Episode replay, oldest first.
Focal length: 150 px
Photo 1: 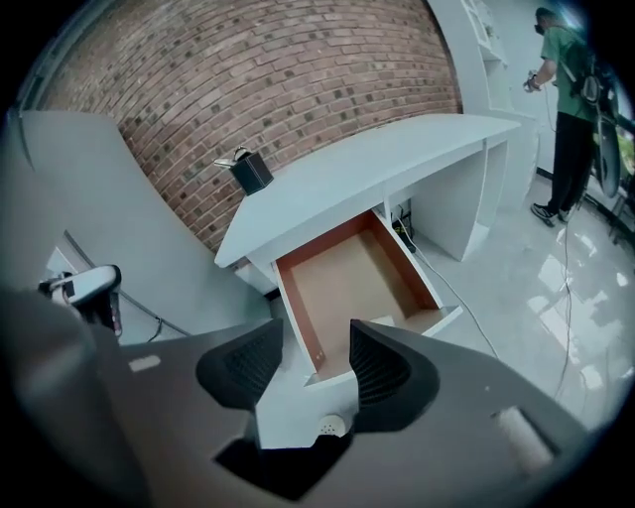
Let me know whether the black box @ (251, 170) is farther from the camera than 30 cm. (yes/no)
Yes.
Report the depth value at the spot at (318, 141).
Estimated at 66.2 cm.
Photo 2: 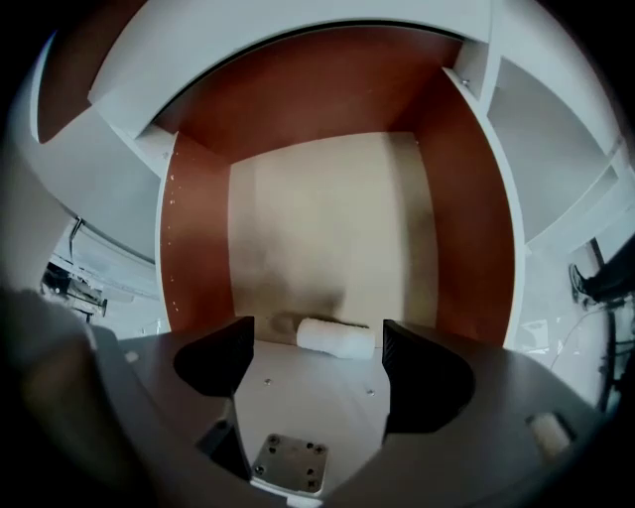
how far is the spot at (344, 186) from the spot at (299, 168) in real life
Close to 5.7 cm.
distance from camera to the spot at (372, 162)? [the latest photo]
The camera is 14.6 cm from the spot at (372, 162).
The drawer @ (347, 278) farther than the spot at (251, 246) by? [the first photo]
Roughly 19.5 cm farther from the camera.
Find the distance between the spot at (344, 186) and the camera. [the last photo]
About 15.3 cm.
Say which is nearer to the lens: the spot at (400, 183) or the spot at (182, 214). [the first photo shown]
The spot at (400, 183) is closest.
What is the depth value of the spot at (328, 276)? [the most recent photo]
It's roughly 15.9 cm from the lens.
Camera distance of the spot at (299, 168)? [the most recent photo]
It's 16.2 cm away.
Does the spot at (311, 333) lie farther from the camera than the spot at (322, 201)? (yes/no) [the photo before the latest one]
Yes.
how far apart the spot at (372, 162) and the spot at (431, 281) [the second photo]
Estimated: 14.3 cm.
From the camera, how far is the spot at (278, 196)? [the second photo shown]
16.8 cm from the camera.
